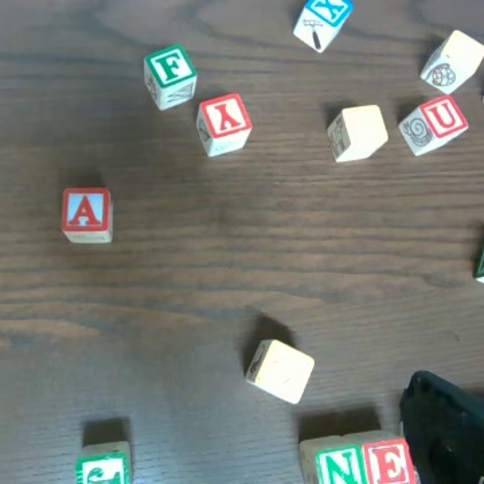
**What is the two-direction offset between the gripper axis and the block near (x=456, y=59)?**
Shift 211 mm right and 51 mm up.

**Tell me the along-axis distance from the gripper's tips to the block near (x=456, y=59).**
300 mm.

